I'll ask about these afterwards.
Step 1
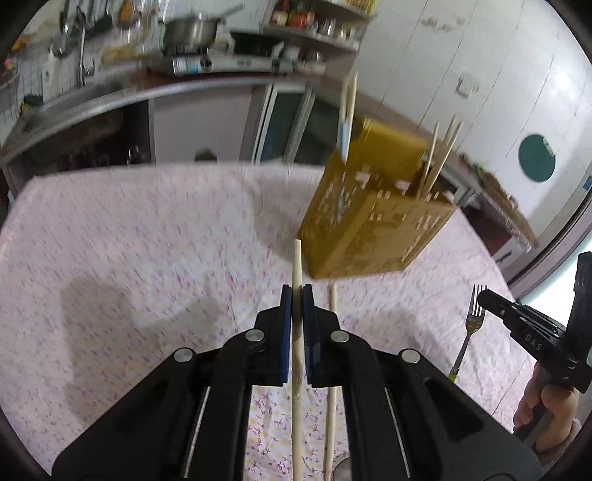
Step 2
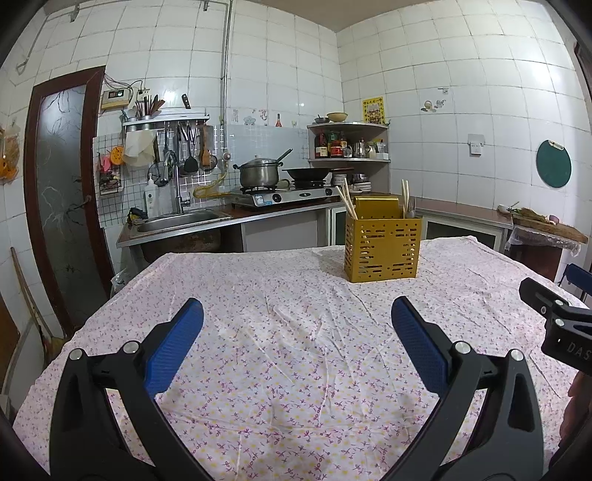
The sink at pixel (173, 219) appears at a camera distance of 1.169 metres.
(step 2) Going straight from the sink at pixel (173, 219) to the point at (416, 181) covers 1.875 metres.
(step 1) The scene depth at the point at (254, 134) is 1.142 metres.
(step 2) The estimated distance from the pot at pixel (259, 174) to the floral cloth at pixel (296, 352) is 1.190 metres.
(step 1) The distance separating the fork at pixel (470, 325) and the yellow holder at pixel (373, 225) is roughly 0.166 metres.
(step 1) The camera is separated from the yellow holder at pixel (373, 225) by 0.201 metres.
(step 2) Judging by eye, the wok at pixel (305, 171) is 1.549 metres from the camera.
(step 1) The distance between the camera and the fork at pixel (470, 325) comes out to 0.185 metres.
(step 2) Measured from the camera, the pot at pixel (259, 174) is 1.317 metres away.
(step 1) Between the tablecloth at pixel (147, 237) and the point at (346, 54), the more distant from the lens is the point at (346, 54).
